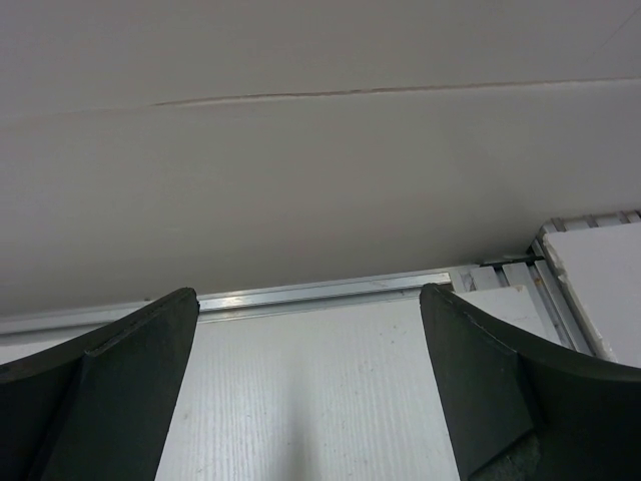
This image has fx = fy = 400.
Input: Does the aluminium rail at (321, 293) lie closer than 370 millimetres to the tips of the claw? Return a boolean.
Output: true
